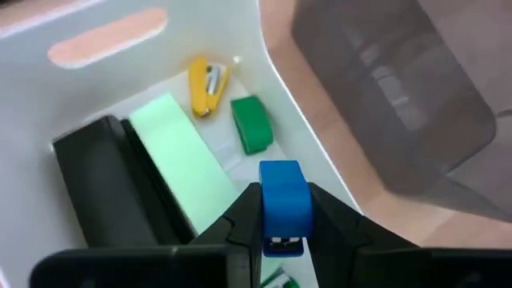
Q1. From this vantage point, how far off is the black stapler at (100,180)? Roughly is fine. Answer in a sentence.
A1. The black stapler at (100,180) lies at roughly 5in from the camera.

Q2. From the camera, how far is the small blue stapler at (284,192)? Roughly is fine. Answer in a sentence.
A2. The camera depth at the small blue stapler at (284,192) is 3in.

